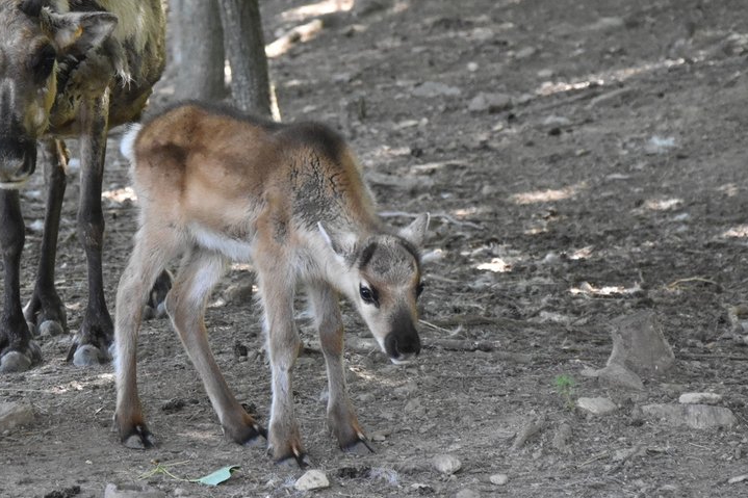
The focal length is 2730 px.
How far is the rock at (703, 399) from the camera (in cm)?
1194.5
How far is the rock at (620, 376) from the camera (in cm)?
1245.3
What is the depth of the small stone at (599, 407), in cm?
1186.7
